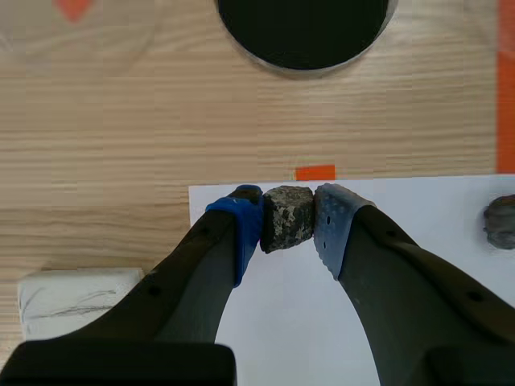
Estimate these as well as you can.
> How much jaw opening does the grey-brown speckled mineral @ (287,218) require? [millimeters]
24 mm.
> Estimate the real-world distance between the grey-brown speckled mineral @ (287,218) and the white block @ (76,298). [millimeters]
111 mm.
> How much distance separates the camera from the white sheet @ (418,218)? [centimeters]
16.0 cm.
